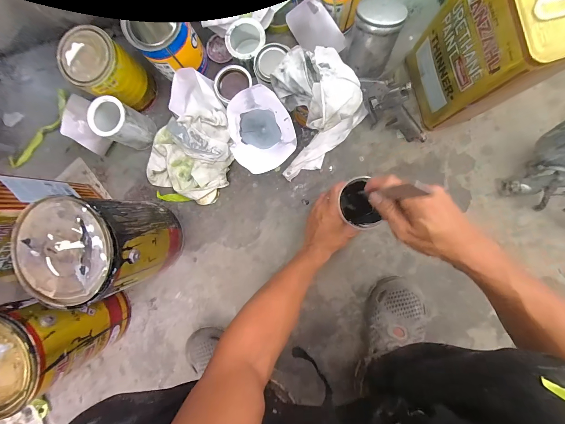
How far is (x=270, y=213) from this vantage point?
0.548 meters

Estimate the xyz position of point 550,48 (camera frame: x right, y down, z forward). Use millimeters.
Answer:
(294, -179, 281)

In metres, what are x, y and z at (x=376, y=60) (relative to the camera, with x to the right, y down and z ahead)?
(0.159, -0.257, 0.436)

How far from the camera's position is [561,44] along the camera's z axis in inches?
11.05

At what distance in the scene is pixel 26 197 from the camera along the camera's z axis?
39.7 centimetres

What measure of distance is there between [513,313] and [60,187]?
0.715 metres

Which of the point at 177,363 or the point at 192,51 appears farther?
the point at 177,363

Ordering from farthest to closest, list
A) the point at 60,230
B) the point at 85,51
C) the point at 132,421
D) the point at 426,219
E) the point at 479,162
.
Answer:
the point at 479,162 → the point at 85,51 → the point at 60,230 → the point at 426,219 → the point at 132,421

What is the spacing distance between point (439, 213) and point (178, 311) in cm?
54.4

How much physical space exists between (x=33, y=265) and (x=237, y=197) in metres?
0.333

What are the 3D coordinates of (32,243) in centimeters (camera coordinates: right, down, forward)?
(-35.1, 4.3, 36.1)

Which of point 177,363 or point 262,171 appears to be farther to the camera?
point 177,363

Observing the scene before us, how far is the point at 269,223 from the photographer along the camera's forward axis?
0.549m

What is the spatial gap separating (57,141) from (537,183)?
984mm

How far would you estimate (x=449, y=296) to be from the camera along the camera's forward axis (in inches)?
20.89

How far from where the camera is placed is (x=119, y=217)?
38.6 cm

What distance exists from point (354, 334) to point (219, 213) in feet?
1.261

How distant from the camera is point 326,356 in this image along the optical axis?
0.567 meters

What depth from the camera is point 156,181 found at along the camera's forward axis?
55.5 cm

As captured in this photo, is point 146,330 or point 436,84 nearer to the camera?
point 436,84

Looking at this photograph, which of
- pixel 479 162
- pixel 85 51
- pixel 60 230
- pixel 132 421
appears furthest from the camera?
pixel 479 162

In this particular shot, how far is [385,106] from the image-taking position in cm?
47.0

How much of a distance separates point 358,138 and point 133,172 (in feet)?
1.635
